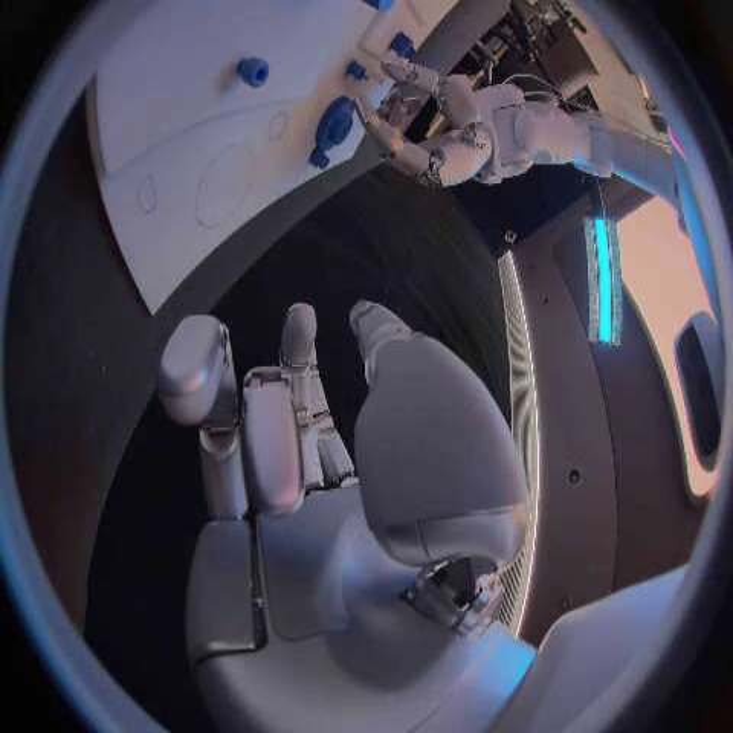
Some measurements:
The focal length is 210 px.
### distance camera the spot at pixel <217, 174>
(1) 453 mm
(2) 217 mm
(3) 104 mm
3

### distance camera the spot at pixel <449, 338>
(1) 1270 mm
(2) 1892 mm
1

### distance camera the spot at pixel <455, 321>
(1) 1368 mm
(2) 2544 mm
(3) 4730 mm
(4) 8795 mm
1

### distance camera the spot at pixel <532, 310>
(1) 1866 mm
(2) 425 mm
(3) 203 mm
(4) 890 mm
1

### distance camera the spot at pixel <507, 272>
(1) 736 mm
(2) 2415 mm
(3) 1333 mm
2

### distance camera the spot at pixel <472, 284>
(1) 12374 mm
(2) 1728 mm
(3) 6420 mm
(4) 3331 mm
2

